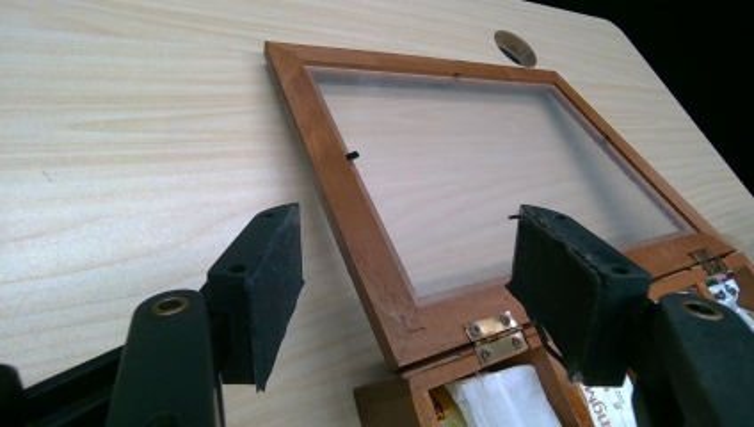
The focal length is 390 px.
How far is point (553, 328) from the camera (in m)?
0.084
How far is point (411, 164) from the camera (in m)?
0.242
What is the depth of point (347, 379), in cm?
16.6
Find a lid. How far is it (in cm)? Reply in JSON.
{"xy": [447, 141], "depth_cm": 26.6}
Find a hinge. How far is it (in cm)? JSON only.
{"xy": [493, 333], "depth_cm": 14.6}
